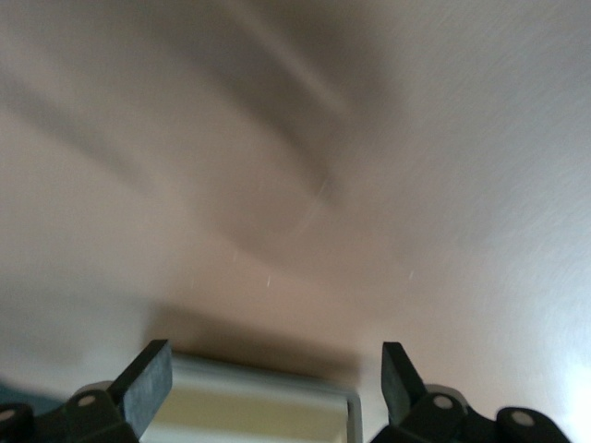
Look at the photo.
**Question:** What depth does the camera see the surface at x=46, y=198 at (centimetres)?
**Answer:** 19.4 centimetres

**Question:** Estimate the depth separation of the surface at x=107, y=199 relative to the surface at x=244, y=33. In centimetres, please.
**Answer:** 7.5 centimetres

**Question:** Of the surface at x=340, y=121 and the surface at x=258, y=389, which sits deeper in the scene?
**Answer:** the surface at x=258, y=389

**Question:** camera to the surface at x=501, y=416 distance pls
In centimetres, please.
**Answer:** 9.8 centimetres

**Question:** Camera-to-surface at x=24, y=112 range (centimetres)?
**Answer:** 14.8 centimetres

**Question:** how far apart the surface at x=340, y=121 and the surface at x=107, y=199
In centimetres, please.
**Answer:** 13.1 centimetres

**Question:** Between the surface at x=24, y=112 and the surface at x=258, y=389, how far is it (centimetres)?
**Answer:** 37.2 centimetres

